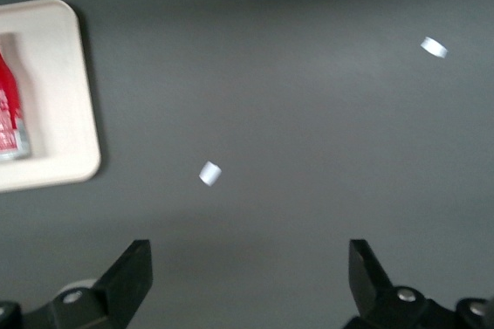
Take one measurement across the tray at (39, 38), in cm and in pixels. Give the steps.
Actual span ≈ 27.5 cm
Opposite edges: (19, 4), (43, 185)
Span in pixels = √((43 − 19)² + (185 − 4)²) = 183 px
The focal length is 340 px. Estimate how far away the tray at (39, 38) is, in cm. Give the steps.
Distance from the camera = focal length × actual span ÷ span in pixels = 340 × 27.5 ÷ 183 = 51.1 cm
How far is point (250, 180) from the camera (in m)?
0.51
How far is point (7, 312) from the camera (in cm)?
9.1
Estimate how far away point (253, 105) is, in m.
0.50
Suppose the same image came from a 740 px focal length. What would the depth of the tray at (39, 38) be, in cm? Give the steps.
Distance from the camera = focal length × actual span ÷ span in pixels = 740 × 27.5 ÷ 183 = 111.2 cm
